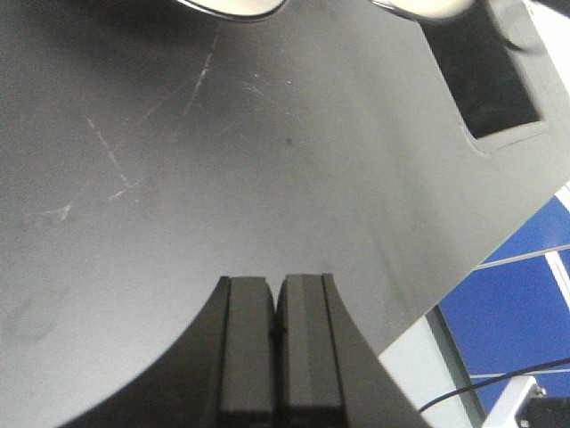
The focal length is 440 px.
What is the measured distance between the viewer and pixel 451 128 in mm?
617

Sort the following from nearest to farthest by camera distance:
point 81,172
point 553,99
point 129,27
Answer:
point 81,172 → point 129,27 → point 553,99

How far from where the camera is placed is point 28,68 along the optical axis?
0.252 metres

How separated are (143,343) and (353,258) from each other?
7.74 inches

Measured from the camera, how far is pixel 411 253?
0.435m

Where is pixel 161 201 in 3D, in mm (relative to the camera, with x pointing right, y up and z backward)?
(-71, -4, -275)

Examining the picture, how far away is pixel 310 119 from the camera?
41.2cm

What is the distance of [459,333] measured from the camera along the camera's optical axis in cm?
168.0

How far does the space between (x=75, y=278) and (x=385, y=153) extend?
342 millimetres

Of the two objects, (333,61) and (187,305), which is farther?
(333,61)

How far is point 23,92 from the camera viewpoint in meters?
0.245

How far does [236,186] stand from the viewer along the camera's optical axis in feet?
1.050

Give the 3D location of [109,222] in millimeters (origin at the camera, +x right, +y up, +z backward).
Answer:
(-93, -16, -249)

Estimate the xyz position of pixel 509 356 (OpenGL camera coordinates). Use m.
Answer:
(0.821, -0.565, -1.558)

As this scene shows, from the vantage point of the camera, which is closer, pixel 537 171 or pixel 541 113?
pixel 537 171

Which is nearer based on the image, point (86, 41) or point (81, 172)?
point (81, 172)

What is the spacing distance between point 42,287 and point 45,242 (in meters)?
0.023

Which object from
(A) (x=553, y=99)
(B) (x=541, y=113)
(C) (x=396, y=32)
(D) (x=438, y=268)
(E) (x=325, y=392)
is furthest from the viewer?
(A) (x=553, y=99)

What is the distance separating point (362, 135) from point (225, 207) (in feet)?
0.681

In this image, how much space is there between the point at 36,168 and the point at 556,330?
1.676 m

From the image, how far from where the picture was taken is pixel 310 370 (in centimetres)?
8.0

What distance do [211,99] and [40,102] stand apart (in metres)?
0.124

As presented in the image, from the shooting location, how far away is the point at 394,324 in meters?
0.377
